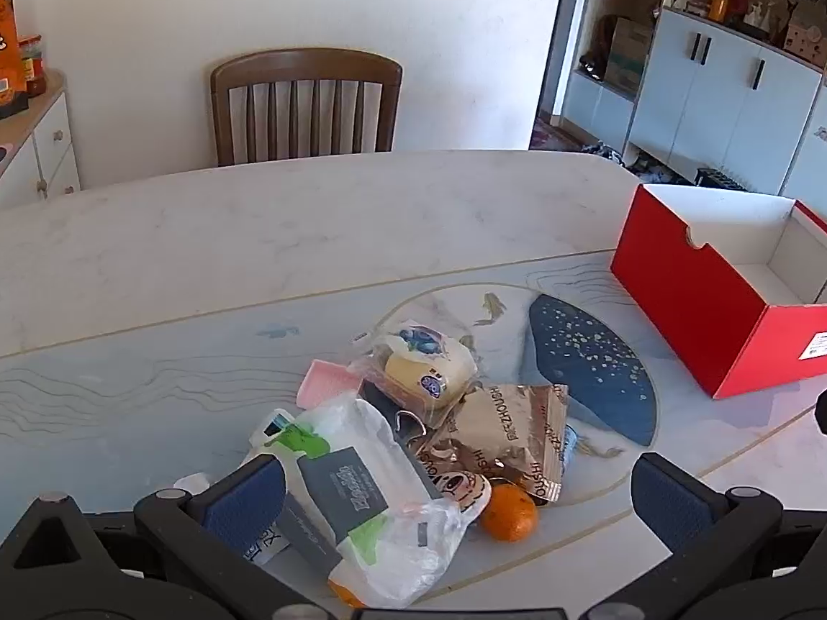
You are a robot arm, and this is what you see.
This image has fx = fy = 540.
1. how wide would u say the round orange tangerine near column 509, row 513 is
32mm wide.
2. Which object lies further away from the lens, the white marble-patterned table near column 192, row 224 or the round orange tangerine near column 509, row 513?
The white marble-patterned table is farther.
